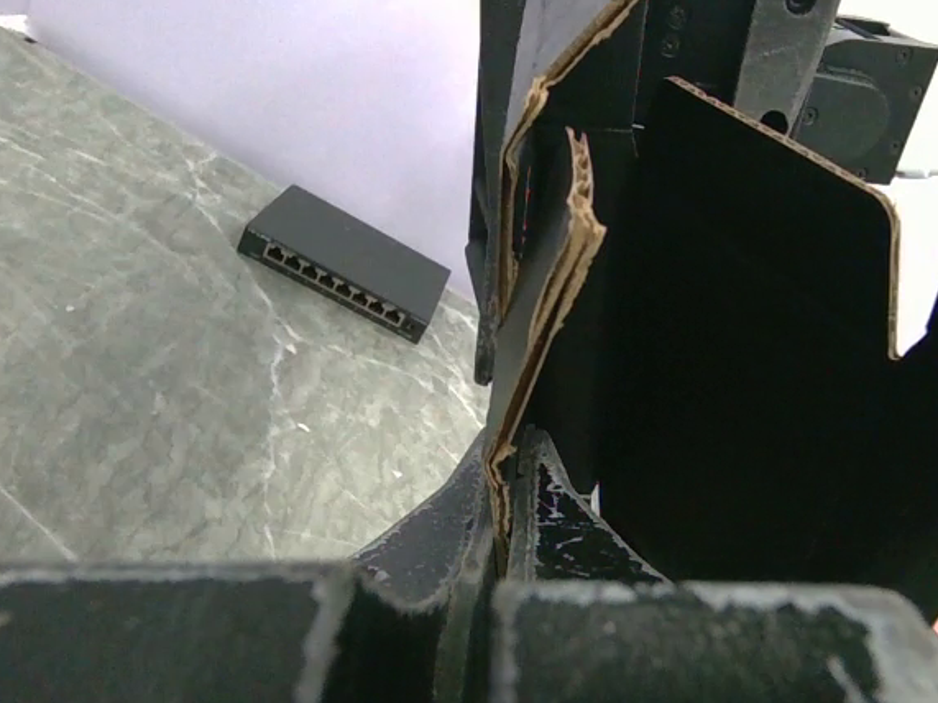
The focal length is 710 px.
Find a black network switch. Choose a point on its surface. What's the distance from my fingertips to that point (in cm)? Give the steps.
Where the fingertips would meet: at (519, 439), depth: about 14.9 cm
Black network switch: at (342, 261), depth: about 57.7 cm
Ahead = object depth - fingertip depth = 57.7 - 14.9 = 42.8 cm
Right of the fingertips: about -16.2 cm
Down from the fingertips: about -9.4 cm
Total distance = sqrt(ahead^2 + right^2 + down^2) = sqrt(42.8^2 + (-16.2)^2 + (-9.4)^2) = 46.7 cm
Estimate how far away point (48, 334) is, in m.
0.402
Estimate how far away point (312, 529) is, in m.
0.401
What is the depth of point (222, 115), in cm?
68.8
